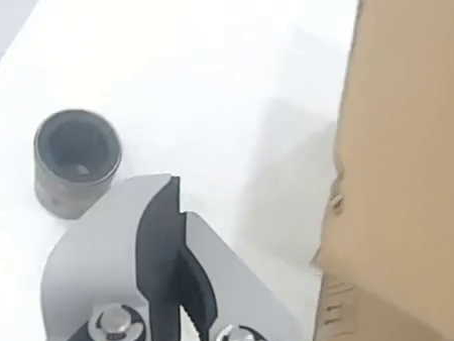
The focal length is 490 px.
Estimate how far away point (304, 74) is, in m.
0.442
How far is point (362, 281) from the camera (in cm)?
17.1
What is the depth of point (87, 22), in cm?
38.9
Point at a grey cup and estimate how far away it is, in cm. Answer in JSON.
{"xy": [77, 164], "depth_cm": 28.4}
